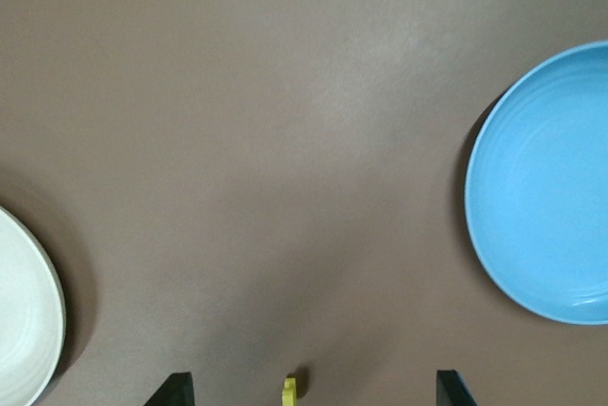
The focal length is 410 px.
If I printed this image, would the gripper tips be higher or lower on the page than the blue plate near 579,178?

lower

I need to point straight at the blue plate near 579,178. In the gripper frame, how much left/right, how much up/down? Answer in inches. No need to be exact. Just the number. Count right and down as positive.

7, -3

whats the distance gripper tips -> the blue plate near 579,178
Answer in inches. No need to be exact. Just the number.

10

